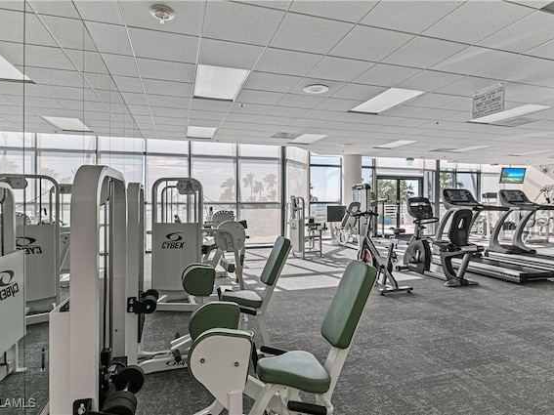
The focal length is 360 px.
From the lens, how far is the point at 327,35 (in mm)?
3163

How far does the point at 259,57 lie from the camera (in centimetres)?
362

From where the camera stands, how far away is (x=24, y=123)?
7.19 feet

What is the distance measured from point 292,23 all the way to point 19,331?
9.23ft

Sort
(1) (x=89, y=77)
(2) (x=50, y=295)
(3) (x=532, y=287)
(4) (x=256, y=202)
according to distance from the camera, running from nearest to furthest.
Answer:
(2) (x=50, y=295) → (1) (x=89, y=77) → (3) (x=532, y=287) → (4) (x=256, y=202)

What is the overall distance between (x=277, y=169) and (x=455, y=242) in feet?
18.0

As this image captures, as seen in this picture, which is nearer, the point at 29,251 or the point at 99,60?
the point at 29,251

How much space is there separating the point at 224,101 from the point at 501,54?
11.3 ft

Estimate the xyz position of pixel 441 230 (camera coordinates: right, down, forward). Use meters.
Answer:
(2.83, 0.41, 6.20)

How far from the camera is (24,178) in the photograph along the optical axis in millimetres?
2138

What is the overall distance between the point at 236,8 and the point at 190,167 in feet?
23.0

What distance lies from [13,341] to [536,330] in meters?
4.40

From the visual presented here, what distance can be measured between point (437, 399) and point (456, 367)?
1.89 ft

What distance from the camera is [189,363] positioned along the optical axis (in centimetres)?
147

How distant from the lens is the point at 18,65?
2960 millimetres

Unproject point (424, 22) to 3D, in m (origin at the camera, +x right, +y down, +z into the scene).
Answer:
(1.20, -1.50, 2.93)

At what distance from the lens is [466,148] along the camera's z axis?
372 inches

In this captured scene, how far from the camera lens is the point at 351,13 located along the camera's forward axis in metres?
2.79

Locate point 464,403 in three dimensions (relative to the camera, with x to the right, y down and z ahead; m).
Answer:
(1.20, 1.26, 2.30)

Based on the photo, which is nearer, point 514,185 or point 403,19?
point 403,19

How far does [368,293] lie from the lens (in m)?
1.66

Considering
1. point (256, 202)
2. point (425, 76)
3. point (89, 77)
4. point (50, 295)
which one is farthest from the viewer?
point (256, 202)

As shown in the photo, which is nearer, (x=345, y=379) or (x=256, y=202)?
(x=345, y=379)
